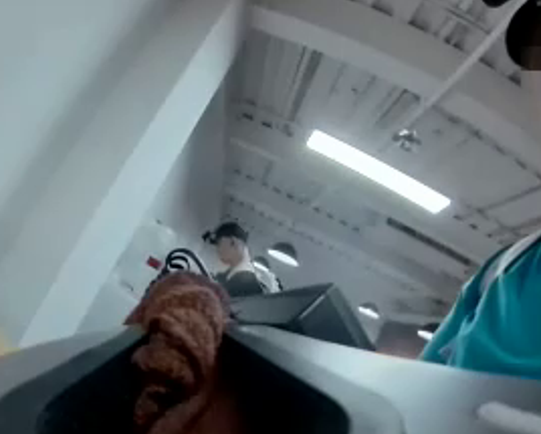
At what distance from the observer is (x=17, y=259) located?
84.0cm

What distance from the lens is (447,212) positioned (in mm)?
3271

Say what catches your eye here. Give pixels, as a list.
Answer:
- cloth (178,374)

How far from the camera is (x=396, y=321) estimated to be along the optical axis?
16.784ft

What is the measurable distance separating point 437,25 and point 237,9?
1164mm

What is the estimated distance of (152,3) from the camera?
0.991 metres

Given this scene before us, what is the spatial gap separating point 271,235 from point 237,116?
2236 millimetres

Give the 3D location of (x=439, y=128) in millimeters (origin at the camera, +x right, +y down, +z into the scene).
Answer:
(1338, -643, 2328)

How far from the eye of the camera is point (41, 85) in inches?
26.48

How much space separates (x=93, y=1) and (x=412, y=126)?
7.935 feet

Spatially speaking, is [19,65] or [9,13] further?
[19,65]

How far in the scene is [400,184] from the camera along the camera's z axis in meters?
2.261

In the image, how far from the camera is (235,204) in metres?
4.916

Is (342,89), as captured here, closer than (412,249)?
Yes

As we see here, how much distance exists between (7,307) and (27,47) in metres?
0.900

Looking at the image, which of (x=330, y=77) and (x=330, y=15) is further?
(x=330, y=77)

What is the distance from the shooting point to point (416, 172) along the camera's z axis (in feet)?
9.874

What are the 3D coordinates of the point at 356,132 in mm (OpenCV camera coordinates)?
(811, -758, 2835)
